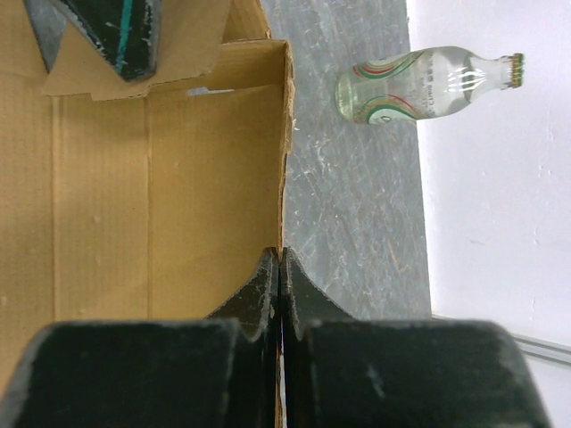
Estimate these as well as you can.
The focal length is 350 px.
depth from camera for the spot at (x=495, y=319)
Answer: That's 69.7 cm.
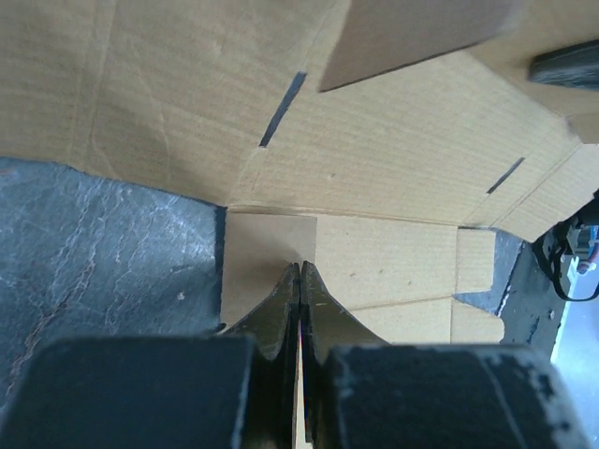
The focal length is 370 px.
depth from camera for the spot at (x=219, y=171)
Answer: That's 14.2 cm.
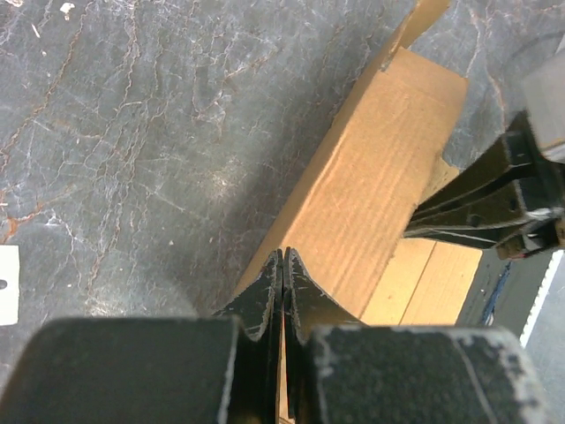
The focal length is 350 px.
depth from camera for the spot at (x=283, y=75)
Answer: That's 26.0 cm.
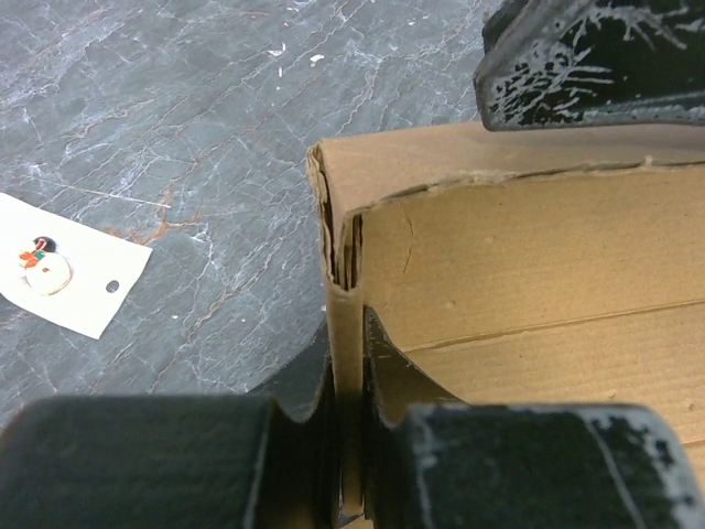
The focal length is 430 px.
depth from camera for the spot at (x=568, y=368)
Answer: That's 16.6 cm.
